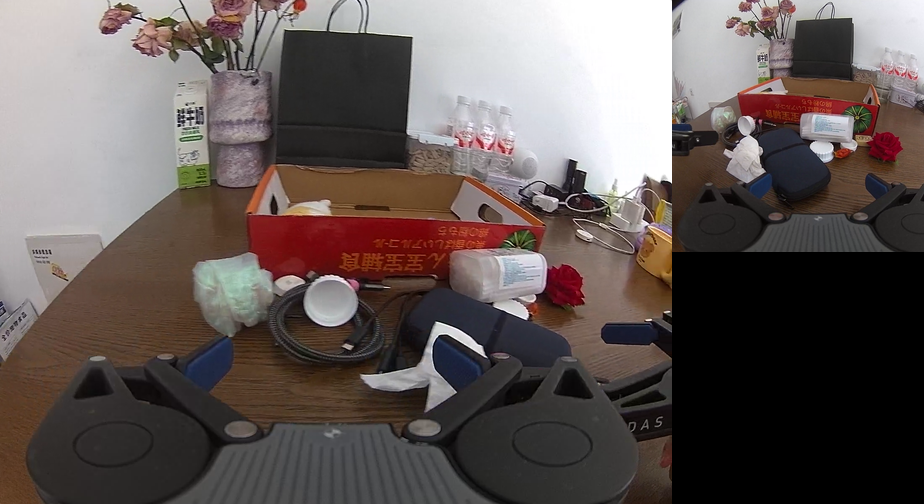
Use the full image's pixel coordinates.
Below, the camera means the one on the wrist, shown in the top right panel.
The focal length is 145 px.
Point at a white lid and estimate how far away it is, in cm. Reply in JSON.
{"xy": [822, 151], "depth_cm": 21.8}
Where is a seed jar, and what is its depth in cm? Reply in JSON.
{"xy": [863, 72], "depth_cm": 51.8}
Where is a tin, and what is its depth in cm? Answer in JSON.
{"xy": [904, 96], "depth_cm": 48.4}
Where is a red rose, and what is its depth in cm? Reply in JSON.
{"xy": [885, 146], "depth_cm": 21.3}
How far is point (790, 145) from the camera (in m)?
0.205
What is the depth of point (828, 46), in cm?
49.8
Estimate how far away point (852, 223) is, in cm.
5.3
